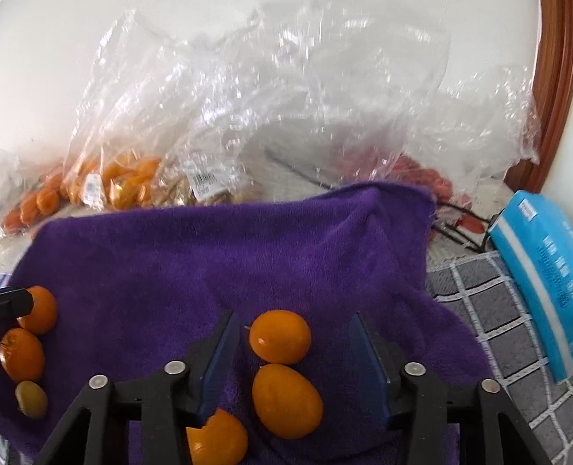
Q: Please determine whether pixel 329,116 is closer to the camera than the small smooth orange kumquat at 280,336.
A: Nope
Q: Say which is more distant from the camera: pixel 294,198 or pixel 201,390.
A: Pixel 294,198
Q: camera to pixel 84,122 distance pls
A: 0.235 m
